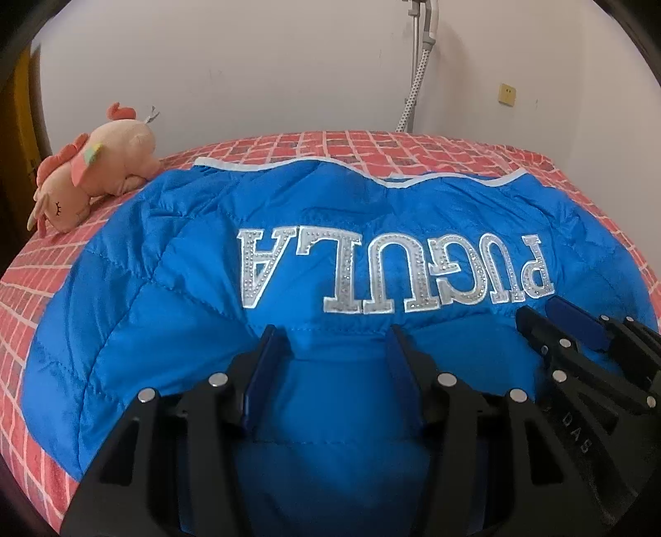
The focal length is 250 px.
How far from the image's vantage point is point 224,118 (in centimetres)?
76.1

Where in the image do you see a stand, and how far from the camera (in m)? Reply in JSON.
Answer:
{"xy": [417, 79], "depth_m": 0.552}

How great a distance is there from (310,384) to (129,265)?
0.390 feet

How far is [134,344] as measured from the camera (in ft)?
0.285

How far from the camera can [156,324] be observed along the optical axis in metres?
0.097

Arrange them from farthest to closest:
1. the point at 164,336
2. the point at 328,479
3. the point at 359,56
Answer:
1. the point at 359,56
2. the point at 164,336
3. the point at 328,479

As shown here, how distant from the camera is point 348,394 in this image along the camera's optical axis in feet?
0.314

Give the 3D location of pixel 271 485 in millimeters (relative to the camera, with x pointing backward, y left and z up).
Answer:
(-63, 20, -74)

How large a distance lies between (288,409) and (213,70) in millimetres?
1022

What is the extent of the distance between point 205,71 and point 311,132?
0.599 meters

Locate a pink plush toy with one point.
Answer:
(89, 182)

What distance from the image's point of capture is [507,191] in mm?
195

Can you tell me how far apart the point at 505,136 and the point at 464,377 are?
3.835 ft

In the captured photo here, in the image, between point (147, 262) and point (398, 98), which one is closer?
point (147, 262)

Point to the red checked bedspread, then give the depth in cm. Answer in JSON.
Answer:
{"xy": [413, 143], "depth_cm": 44.2}

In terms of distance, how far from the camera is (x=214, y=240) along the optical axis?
5.24 inches

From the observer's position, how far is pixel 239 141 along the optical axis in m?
0.483

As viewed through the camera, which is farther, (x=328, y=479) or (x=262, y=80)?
(x=262, y=80)

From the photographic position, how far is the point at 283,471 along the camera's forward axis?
0.222ft

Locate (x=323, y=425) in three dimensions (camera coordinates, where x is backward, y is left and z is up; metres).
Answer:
(-0.084, 0.002, -0.059)

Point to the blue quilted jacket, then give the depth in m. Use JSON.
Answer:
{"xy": [174, 289], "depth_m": 0.112}
